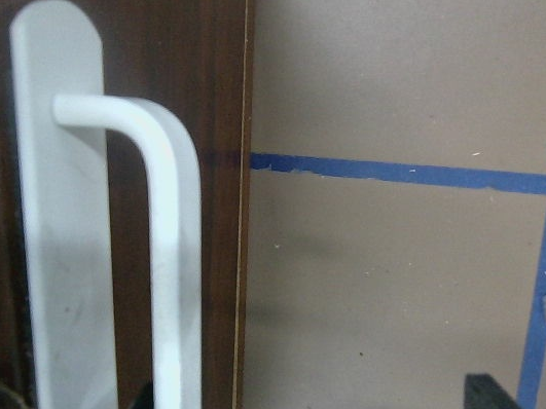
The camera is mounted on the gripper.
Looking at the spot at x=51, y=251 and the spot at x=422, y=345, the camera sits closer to the spot at x=51, y=251.
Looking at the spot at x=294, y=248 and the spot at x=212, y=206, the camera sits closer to the spot at x=212, y=206.
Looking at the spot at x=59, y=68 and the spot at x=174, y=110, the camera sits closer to the spot at x=59, y=68.
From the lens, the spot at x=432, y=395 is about 259 millimeters away.
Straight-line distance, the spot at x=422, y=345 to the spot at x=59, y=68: 221 millimeters.
